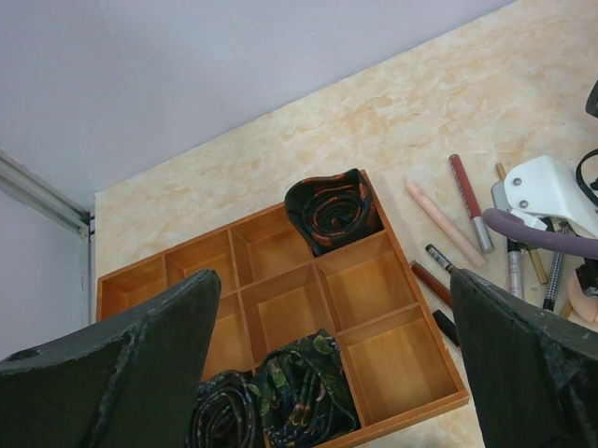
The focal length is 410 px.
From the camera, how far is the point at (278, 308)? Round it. 45 centimetres
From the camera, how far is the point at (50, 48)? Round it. 49 centimetres
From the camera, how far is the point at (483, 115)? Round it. 50 centimetres
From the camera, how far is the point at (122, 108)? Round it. 57 centimetres
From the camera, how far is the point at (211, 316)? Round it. 14 centimetres
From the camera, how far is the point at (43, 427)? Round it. 6 centimetres
